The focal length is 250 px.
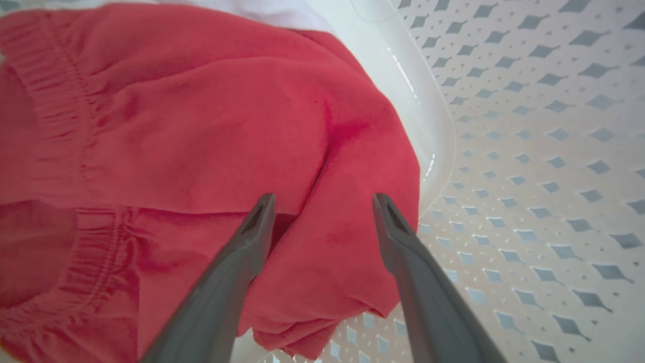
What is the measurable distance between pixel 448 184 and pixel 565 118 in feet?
0.192

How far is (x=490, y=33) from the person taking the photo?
100 millimetres

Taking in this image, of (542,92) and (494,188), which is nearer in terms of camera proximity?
(542,92)

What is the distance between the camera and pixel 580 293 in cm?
8.2

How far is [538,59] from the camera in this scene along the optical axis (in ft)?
0.306

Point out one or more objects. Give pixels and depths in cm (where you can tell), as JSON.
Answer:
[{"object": "red clothing", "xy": [201, 126]}, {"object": "basket", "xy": [529, 150], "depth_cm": 10.9}]

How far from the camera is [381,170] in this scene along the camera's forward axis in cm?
12.1

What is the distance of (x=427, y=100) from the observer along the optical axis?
0.136 meters

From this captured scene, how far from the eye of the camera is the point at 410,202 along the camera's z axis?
0.411 feet

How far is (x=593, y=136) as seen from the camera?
0.291ft

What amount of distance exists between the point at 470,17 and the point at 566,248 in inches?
4.02

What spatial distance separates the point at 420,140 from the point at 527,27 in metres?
0.068

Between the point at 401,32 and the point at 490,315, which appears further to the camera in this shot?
the point at 401,32

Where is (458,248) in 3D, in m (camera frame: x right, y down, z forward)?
(0.067, 0.028, 0.121)

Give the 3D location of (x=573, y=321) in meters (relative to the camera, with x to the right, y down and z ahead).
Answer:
(0.087, 0.045, 0.080)

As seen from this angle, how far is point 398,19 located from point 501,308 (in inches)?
5.46

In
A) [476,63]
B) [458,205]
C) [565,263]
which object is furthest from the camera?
[458,205]

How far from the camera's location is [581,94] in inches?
3.47
